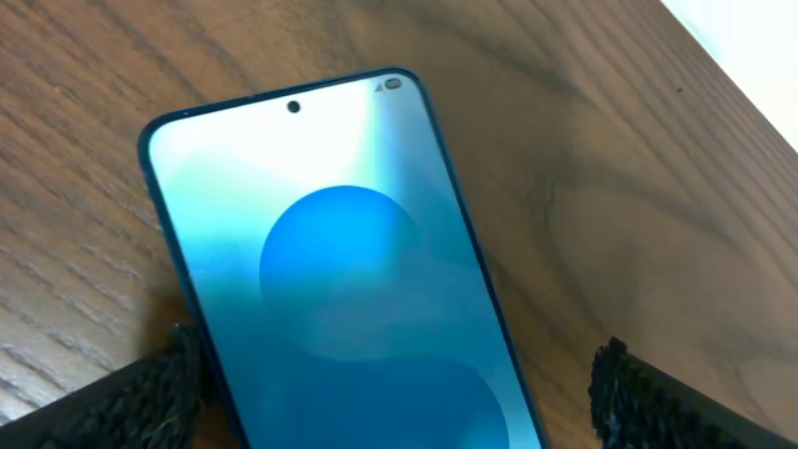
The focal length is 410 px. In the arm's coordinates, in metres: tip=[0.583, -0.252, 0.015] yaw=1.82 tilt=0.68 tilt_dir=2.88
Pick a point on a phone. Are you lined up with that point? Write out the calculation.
Phone: pixel (338, 275)
Going straight down, the gripper lands at: (386, 361)
Error right in the picture ≈ -0.013 m
Error up in the picture ≈ 0.022 m
Picture right, in the arm's axes = (cos(yaw), sin(yaw)) = (cos(1.82), sin(1.82)) = (-0.247, 0.969)
Picture up, in the arm's axes = (-sin(yaw), cos(yaw)) = (-0.969, -0.247)
Move = error right × picture right + error up × picture up = -0.013 × (-0.247, 0.969) + 0.022 × (-0.969, -0.247) = (-0.018, -0.018) m
Target = tip + move = (0.583, -0.252) + (-0.018, -0.018) = (0.565, -0.270) m
Length of the move = √((-0.018)² + (-0.018)²) = 0.025 m
Lined up (within 0.02 m)? 0.025 ≥ 0.02, so no
